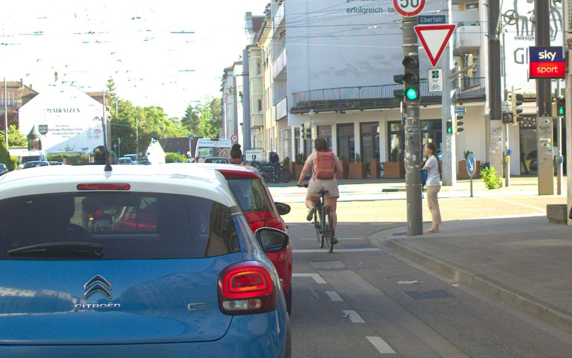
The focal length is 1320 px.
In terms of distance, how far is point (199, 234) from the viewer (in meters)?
5.74

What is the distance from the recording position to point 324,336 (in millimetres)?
11473

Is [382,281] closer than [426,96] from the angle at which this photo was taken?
Yes

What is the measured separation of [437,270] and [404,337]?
6.30m

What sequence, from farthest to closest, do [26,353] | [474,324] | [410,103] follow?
[410,103]
[474,324]
[26,353]

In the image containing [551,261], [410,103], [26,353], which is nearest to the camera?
[26,353]

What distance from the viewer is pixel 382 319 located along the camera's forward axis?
1268 centimetres

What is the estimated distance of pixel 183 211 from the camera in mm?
5922

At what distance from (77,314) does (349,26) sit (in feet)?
226

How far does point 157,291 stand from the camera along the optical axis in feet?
18.4

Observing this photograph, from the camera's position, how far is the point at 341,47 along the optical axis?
7386cm

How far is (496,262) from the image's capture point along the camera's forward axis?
16980 millimetres

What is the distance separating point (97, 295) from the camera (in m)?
5.60

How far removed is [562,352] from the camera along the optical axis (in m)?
10.2

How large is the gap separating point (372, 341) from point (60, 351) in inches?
237

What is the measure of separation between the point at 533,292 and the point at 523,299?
1.07 ft

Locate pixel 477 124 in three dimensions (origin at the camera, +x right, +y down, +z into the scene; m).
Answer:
(9.78, -2.74, 67.42)

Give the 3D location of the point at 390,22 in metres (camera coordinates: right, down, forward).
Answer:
(5.85, -8.71, 74.05)

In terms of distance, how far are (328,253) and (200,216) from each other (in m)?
15.3

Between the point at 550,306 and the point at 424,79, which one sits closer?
the point at 550,306

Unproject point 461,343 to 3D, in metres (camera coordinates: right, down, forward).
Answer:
(1.45, 1.35, 10.94)

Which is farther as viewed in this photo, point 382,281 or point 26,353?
point 382,281

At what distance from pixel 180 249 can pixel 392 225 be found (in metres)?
21.7
